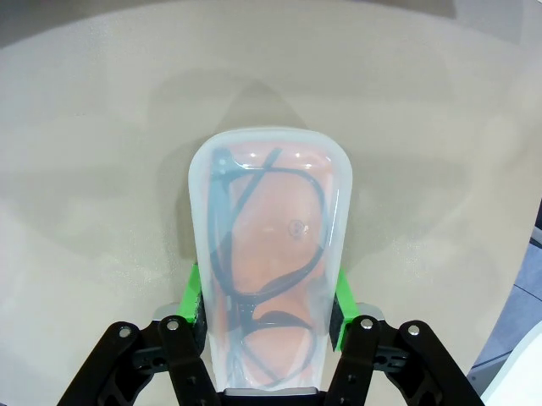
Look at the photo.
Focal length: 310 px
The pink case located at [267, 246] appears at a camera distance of 4.7 in.
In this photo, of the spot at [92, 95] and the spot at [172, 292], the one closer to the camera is the spot at [92, 95].
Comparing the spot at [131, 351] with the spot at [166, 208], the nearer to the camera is the spot at [131, 351].
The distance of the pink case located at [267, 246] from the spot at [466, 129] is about 4.3 in.
